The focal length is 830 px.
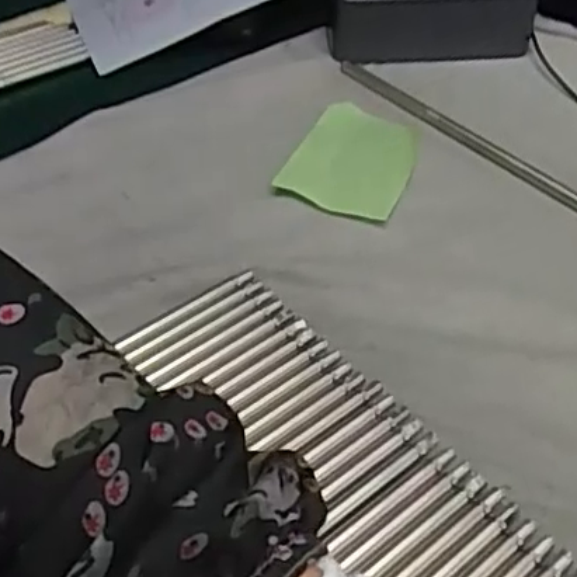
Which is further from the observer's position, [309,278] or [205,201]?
[205,201]

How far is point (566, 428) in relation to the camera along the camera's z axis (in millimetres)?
340

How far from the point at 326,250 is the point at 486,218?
84mm

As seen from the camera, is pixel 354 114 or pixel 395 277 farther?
pixel 354 114

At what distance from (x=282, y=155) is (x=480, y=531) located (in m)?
0.240

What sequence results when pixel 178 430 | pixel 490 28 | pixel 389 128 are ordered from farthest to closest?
pixel 490 28
pixel 389 128
pixel 178 430

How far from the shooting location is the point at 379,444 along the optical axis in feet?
1.088

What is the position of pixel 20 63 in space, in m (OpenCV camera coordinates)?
(-0.179, -0.150, 0.549)

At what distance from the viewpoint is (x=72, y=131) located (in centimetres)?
49.0

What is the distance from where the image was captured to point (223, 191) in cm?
44.9

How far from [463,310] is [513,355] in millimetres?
32

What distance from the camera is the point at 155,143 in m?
0.481

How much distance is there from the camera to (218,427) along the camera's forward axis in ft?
0.838

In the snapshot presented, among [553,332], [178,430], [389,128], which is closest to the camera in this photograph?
[178,430]

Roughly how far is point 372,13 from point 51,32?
0.749 feet

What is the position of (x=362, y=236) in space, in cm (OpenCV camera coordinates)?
(3.8, -2.7, 42.4)

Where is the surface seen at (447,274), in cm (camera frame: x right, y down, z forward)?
(7.6, -0.7, 39.9)

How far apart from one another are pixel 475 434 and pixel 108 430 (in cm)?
16.1

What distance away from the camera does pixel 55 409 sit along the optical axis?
235 millimetres

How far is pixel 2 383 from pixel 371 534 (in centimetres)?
14.4

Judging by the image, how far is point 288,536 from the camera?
0.233 meters

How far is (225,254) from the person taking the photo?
0.411 meters
